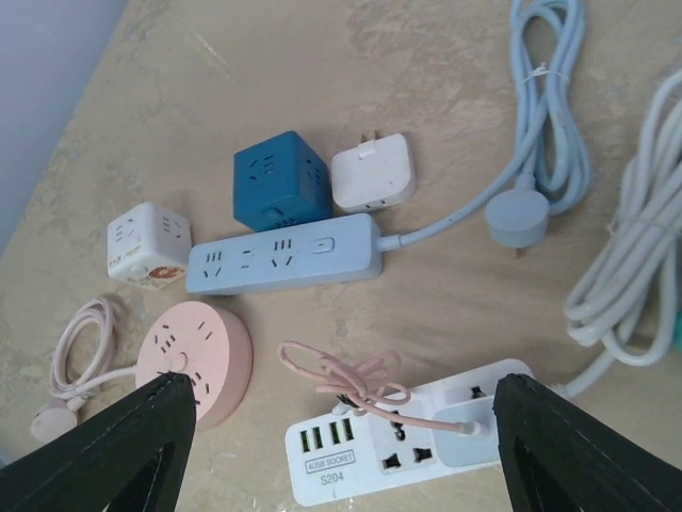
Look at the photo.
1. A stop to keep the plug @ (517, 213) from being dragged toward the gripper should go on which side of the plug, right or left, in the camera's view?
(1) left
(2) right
(1)
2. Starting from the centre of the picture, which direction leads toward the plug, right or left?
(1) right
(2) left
(1)
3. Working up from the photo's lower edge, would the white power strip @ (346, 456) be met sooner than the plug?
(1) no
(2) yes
(2)
